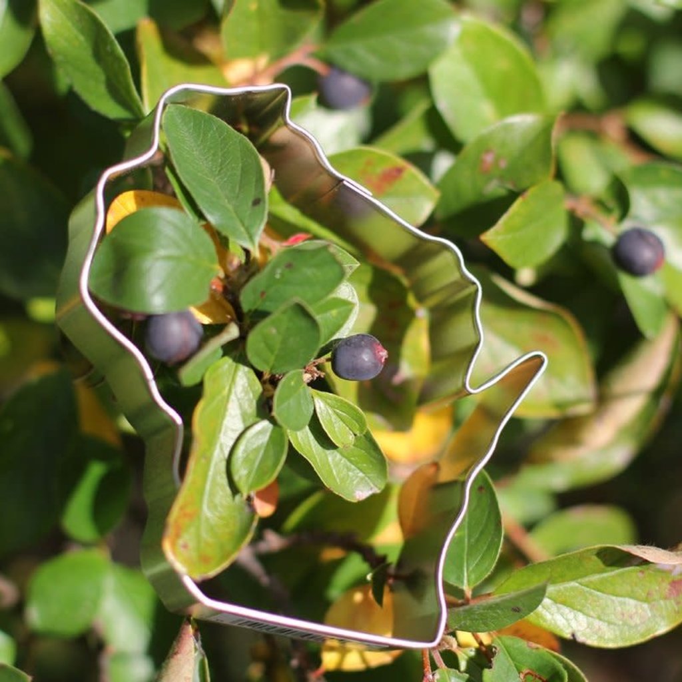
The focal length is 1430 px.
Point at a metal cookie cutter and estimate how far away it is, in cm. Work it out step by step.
Location: (389, 252)
Opposite edges: (172, 88), (437, 641)
Span in pixels = sqrt((437 - 172)^2 + (641 - 88)^2) = 613 px
Physical span ≈ 9.7 cm
Depth = focal length * physical span / span in pixels = 1430 * 9.7 / 613 = 22.6 cm
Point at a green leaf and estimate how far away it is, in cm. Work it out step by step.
Location: (206, 479)
Opposite edges: (198, 579), (232, 360)
Span in pixels = sqrt((232 - 198)^2 + (579 - 360)^2) = 222 px
Physical span ≈ 3.2 cm
Depth = focal length * physical span / span in pixels = 1430 * 3.2 / 222 = 20.6 cm
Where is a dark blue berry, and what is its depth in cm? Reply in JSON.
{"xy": [358, 357], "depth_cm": 21.0}
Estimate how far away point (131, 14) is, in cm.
27.0
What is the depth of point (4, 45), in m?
0.261
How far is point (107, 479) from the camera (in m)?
0.297
